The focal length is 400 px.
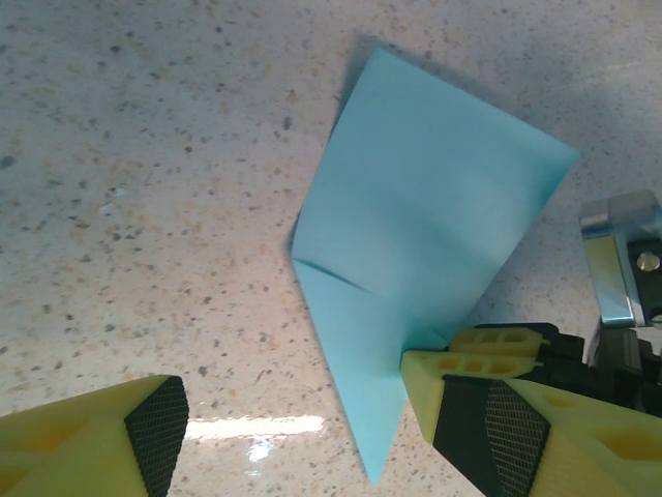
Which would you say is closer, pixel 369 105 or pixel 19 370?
pixel 19 370

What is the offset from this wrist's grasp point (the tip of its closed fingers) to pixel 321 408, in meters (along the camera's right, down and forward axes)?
(-0.006, 0.042, 0.097)

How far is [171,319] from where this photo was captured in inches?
5.97

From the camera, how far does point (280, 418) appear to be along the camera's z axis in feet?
0.590

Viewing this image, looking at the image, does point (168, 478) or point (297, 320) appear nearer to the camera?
point (168, 478)

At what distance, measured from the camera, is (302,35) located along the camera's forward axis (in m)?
0.164

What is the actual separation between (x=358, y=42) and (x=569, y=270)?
0.215 metres

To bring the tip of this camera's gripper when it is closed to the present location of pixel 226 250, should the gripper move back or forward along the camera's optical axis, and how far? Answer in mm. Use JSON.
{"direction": "forward", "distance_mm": 66}

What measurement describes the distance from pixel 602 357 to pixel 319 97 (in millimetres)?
154

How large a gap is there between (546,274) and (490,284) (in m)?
0.055

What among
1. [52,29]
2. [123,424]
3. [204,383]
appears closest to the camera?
[123,424]

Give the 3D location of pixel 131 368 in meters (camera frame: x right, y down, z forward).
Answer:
(-0.073, 0.044, 0.147)

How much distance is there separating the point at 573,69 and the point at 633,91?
0.256 feet

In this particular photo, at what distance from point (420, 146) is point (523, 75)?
3.72 inches

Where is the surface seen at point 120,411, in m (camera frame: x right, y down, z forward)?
(-0.037, 0.029, 0.071)

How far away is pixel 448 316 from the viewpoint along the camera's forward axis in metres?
0.216

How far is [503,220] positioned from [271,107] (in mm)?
131

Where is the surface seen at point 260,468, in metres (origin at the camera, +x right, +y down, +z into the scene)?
(-0.031, 0.098, 0.178)

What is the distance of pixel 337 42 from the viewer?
0.172 meters

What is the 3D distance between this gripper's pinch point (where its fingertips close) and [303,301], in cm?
8.7

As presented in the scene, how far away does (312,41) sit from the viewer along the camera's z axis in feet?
0.546

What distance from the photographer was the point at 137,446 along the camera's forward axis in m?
0.072

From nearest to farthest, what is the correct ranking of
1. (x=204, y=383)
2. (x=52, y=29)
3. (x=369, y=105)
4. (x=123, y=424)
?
(x=123, y=424), (x=52, y=29), (x=204, y=383), (x=369, y=105)

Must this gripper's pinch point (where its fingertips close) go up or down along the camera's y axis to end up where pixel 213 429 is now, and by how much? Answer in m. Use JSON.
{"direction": "down", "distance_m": 0.040}

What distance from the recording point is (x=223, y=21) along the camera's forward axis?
14.8cm

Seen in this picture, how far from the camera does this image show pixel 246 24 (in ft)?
0.500

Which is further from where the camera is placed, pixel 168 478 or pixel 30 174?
pixel 30 174
